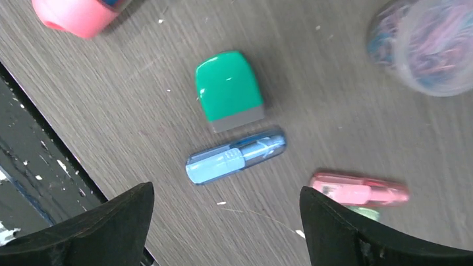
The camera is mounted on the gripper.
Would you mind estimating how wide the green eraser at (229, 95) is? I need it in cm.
4.2
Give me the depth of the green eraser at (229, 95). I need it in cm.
20.3
